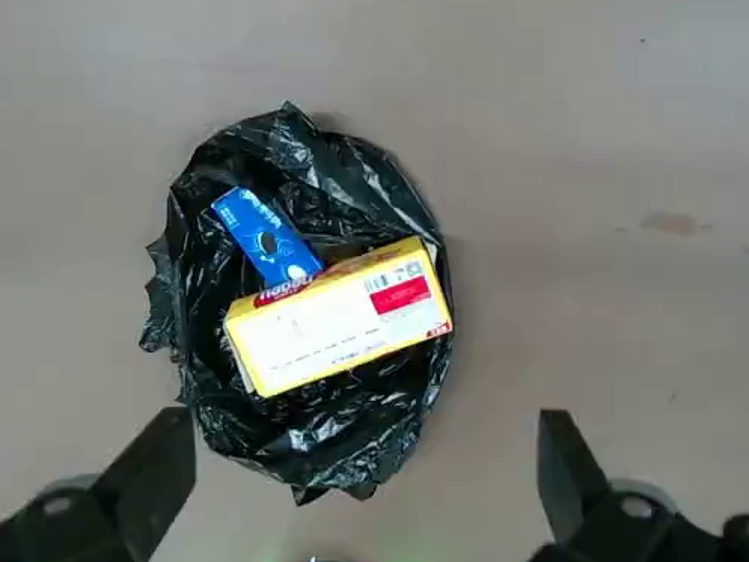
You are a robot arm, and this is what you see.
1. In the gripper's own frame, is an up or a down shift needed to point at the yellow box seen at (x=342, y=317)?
Down
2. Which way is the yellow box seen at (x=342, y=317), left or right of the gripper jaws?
Left
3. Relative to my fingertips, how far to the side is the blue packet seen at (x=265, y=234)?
12.8 centimeters left
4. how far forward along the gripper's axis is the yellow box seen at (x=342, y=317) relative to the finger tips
38.8 centimeters
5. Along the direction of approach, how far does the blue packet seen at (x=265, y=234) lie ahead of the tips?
40.6 centimeters
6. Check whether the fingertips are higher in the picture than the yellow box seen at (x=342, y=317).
No
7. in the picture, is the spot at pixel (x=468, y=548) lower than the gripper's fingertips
Yes
